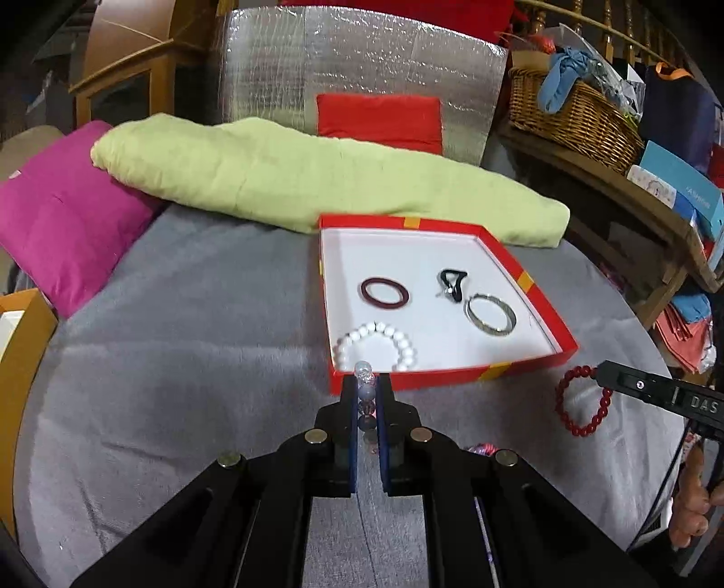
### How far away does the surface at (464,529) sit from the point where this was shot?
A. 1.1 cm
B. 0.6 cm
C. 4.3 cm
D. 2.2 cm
C

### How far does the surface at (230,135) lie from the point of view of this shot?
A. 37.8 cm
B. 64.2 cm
A

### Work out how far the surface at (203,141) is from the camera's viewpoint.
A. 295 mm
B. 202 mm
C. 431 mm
A

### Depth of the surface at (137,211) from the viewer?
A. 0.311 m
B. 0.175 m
A

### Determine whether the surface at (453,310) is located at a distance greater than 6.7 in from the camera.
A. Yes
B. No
A

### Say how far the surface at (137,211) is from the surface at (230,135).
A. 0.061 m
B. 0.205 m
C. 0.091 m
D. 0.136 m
B

